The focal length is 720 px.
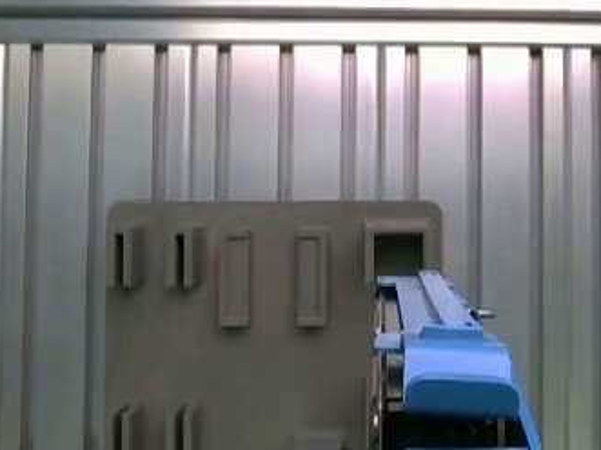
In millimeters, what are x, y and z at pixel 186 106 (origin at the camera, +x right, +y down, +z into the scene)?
(-71, -76, 462)

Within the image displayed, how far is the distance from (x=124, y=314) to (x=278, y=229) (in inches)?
4.28

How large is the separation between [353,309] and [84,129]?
0.203 meters

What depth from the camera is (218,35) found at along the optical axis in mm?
457

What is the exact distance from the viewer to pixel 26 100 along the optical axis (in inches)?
18.62

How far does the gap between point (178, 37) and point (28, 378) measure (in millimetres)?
233

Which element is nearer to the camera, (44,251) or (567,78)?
(567,78)

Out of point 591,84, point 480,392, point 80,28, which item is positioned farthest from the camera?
point 80,28

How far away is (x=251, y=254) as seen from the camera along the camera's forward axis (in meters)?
0.450

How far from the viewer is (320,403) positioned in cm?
45.1

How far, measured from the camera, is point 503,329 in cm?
44.5

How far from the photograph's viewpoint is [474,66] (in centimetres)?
44.5

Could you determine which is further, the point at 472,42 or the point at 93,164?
the point at 93,164

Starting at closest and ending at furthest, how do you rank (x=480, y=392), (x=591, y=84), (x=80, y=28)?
1. (x=480, y=392)
2. (x=591, y=84)
3. (x=80, y=28)

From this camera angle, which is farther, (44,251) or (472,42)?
(44,251)

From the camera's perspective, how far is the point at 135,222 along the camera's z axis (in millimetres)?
456

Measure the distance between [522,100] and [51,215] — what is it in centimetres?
30.5

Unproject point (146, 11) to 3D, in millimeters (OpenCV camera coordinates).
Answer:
(-98, -136, 465)

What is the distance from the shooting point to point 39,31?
47.0 cm

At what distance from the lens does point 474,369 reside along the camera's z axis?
0.365 ft

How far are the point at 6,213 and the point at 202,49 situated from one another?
0.524 ft

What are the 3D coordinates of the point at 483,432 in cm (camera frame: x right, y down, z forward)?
(2.9, 3.2, 11.2)

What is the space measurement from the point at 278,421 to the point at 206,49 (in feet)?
0.774
